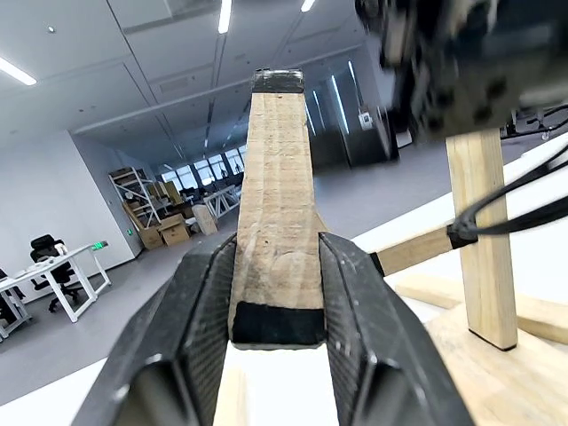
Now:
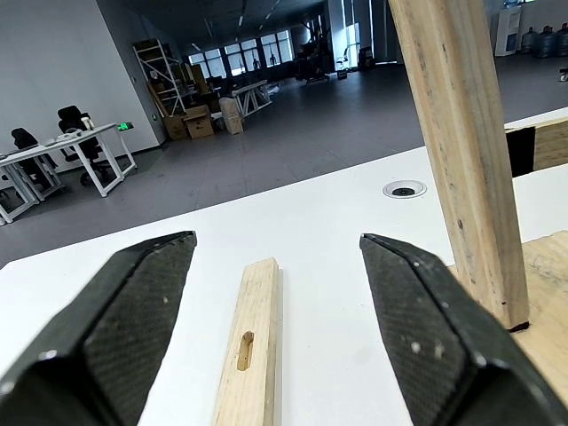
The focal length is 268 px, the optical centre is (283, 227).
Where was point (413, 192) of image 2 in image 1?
hidden
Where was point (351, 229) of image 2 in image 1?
hidden
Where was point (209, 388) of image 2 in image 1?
out of view
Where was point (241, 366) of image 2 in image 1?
out of view
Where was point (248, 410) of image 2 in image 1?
out of view
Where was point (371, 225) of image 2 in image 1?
hidden
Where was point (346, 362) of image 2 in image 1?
out of view
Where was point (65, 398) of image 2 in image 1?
on the gripper
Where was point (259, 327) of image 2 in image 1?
out of view
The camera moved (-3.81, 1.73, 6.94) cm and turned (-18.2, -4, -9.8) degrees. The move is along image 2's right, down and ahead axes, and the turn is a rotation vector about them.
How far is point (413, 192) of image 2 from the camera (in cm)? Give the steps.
Match in image 1: hidden, so can't triangulate
Depth by eye ≈ 38.2 cm
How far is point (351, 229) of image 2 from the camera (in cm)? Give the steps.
Match in image 1: hidden, so can't triangulate
Depth by eye ≈ 34.0 cm
